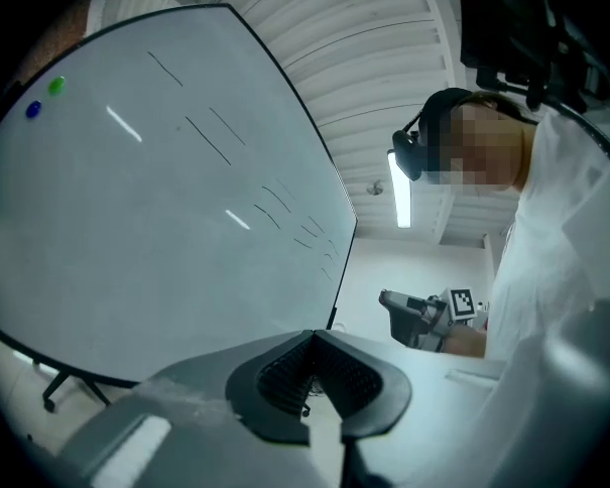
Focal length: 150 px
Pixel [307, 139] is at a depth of 54.7 centimeters.
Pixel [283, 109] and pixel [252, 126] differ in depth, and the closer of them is pixel [252, 126].
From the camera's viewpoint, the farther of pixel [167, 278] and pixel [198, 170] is pixel [198, 170].
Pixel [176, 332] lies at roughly 22.9 centimeters from the camera.
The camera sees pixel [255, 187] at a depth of 38.4 centimeters.
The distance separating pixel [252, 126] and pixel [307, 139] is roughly 26.5 centimeters.
